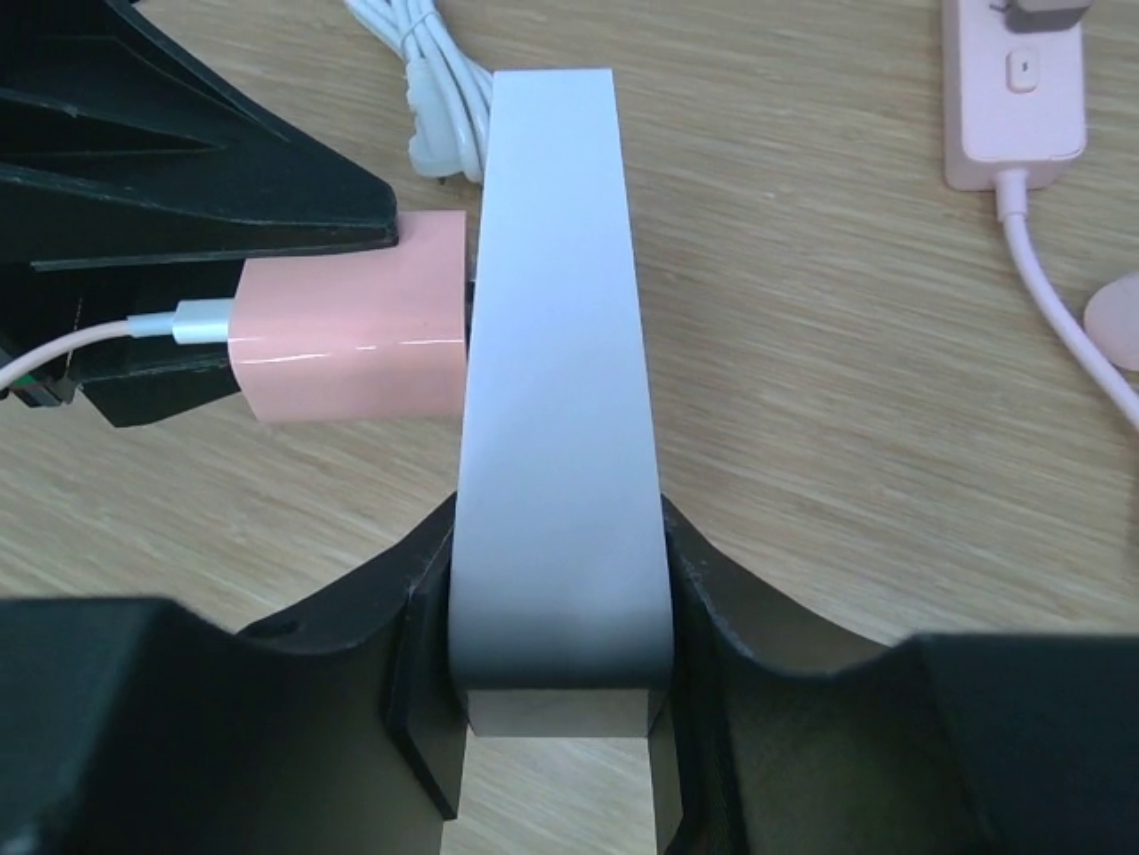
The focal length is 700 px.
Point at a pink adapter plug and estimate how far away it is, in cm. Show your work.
Position in the image: (358, 333)
Edge pixels: (231, 321), (465, 312)
Apparent size = √((465 - 231)² + (321 - 312)²) = 234 px
True size ≈ 4.4 cm
Depth = focal length · true size / apparent size = 700 · 4.4 / 234 = 13.2 cm
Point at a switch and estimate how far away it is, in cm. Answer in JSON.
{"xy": [1022, 63], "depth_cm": 26.8}
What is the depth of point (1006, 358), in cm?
27.7
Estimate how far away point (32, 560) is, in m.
0.35
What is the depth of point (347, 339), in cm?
12.4
